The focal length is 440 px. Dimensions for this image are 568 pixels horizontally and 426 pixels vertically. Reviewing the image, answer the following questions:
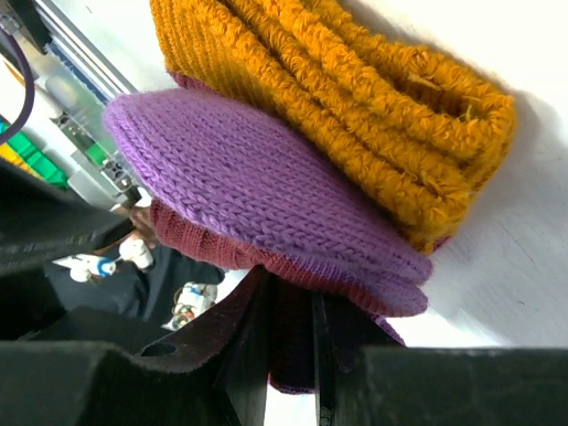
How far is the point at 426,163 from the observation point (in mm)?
65

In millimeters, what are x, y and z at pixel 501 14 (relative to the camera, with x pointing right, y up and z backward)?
(26, 24, -50)

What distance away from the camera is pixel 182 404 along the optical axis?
5.1 cm

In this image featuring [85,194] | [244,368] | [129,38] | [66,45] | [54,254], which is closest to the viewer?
[244,368]

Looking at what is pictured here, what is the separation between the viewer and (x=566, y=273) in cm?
7.7

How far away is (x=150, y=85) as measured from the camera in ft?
0.676

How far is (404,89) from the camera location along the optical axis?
6.7 centimetres

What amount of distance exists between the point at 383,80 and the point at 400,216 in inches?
0.90

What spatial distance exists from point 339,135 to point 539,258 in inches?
1.82

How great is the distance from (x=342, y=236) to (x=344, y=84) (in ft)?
0.082

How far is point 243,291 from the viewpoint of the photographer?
0.361ft

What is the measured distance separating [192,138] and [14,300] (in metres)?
0.154

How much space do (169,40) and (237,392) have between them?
74mm

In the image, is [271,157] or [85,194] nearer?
[271,157]

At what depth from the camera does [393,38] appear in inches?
2.59

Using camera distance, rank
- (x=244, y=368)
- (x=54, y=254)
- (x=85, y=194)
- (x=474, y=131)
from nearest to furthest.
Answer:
(x=474, y=131) < (x=244, y=368) < (x=54, y=254) < (x=85, y=194)

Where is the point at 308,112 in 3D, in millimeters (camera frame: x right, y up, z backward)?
(4, 18, -75)

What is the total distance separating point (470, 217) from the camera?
88mm

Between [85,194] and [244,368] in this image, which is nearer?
[244,368]

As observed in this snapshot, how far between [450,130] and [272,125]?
0.032m

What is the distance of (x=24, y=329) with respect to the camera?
188 millimetres

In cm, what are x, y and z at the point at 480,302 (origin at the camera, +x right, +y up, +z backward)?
(5.4, -2.5, -11.6)

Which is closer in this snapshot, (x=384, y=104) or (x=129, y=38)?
(x=384, y=104)
